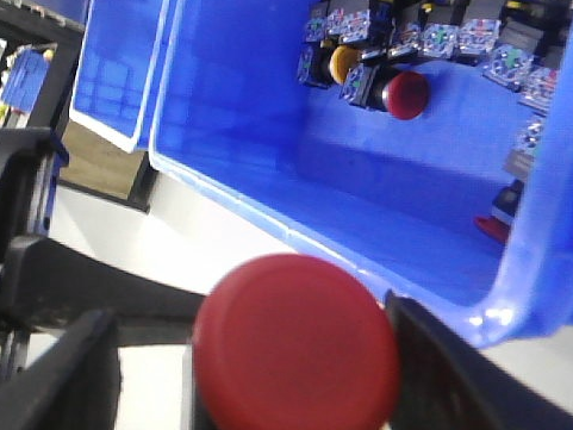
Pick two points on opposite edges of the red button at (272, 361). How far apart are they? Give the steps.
Physical size ~ 3.6 cm
Endpoints: (194, 361), (398, 361)
Apparent size = 398 - 194 = 204 px
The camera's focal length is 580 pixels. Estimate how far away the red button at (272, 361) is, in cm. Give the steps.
Depth = focal length * physical size / apparent size = 580 * 3.6 / 204 = 10.2 cm
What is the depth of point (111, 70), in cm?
96.1
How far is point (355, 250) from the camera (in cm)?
27.7
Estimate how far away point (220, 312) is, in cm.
10.4
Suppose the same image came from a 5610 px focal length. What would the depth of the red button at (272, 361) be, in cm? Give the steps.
Depth = focal length * physical size / apparent size = 5610 * 3.6 / 204 = 99.0 cm
